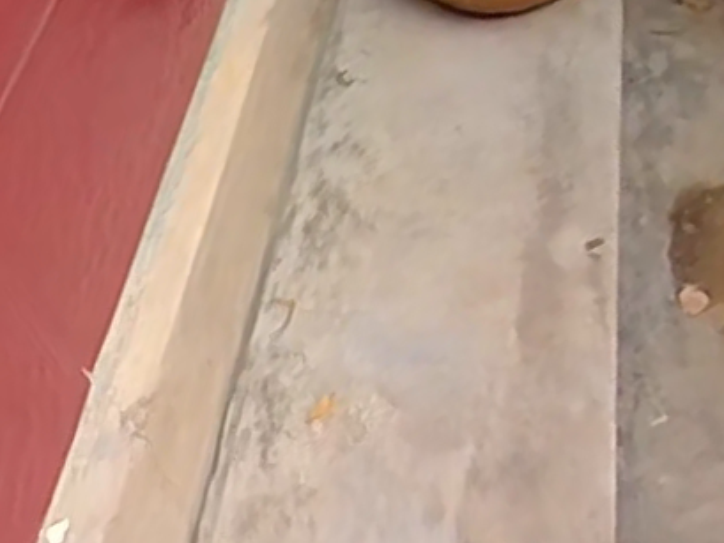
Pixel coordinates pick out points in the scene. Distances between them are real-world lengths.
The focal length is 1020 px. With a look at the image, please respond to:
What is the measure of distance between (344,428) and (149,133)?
26.2cm

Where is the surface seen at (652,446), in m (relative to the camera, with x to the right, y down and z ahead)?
(0.254, 0.152, 0.886)

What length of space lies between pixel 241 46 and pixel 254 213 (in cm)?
13.5

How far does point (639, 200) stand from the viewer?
102.6 centimetres

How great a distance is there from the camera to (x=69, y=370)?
61.5 centimetres

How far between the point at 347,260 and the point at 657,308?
0.307m

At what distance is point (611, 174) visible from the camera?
2.952ft

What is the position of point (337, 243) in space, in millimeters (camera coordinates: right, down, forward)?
(-21, -26, 890)

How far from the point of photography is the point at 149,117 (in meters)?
0.695

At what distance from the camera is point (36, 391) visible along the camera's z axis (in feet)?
1.858

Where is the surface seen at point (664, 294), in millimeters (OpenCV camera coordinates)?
(291, 21, 969)

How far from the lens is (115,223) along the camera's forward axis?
65.1 cm

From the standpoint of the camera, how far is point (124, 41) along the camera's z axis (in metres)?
0.659

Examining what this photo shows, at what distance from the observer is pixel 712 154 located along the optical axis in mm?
1062

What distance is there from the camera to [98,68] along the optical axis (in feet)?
2.059
